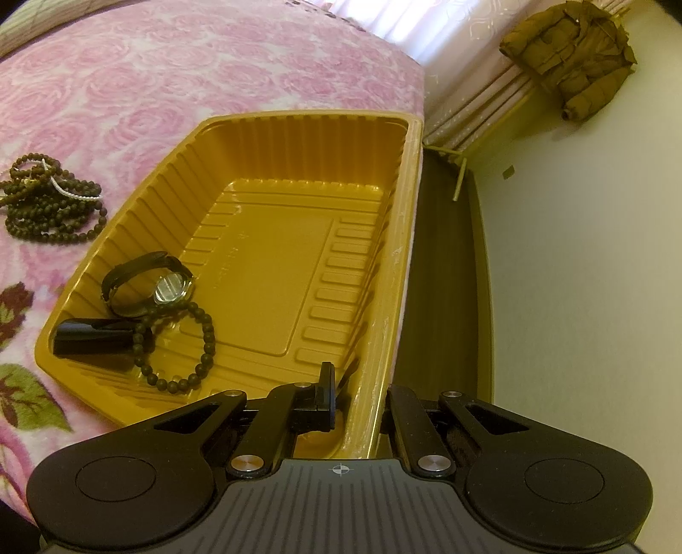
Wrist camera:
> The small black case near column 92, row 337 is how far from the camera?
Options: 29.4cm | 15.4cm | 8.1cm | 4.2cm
15.4cm
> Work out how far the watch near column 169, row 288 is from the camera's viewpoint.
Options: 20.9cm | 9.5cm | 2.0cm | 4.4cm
20.9cm
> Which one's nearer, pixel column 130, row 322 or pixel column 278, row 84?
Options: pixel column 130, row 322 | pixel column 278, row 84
pixel column 130, row 322
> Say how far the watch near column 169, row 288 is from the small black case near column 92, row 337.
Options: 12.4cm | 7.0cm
7.0cm
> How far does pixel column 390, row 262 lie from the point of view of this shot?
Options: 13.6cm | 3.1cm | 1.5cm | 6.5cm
13.6cm
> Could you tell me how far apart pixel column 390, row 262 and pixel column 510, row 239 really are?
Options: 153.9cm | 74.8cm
153.9cm
